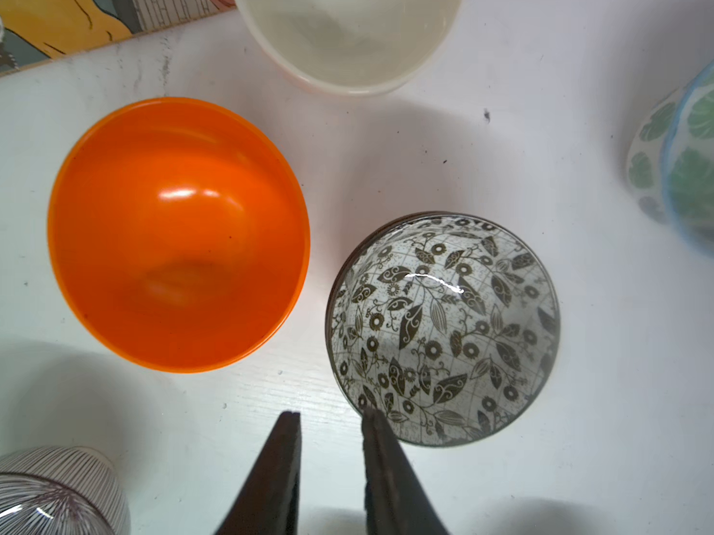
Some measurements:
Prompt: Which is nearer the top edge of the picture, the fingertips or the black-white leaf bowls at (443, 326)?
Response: the black-white leaf bowls at (443, 326)

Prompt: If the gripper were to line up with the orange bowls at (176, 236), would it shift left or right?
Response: left

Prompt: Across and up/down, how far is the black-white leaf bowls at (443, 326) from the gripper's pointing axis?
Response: right by 2.8 inches and down by 2.1 inches

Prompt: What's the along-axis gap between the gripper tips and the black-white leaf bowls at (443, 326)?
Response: 4.1 inches

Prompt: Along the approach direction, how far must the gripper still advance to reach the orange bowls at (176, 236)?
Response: 4.2 inches

